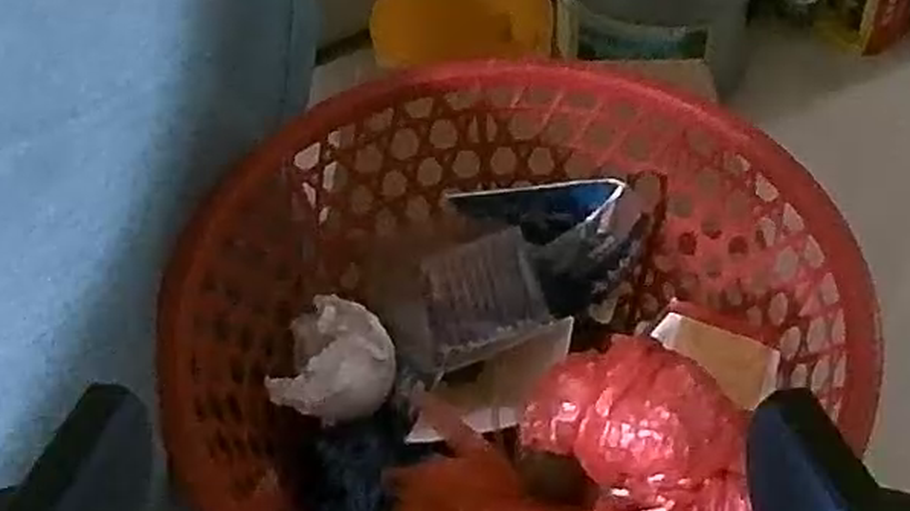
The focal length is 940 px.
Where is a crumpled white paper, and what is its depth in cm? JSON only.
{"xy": [341, 357], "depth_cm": 36.4}
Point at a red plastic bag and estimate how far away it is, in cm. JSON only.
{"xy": [638, 441], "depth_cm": 27.2}
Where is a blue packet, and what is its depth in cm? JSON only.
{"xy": [562, 228], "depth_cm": 41.2}
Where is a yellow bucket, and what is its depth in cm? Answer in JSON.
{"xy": [463, 14], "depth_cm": 109.5}
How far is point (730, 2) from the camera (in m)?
1.122
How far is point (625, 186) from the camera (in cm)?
38.7
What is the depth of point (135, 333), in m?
0.275
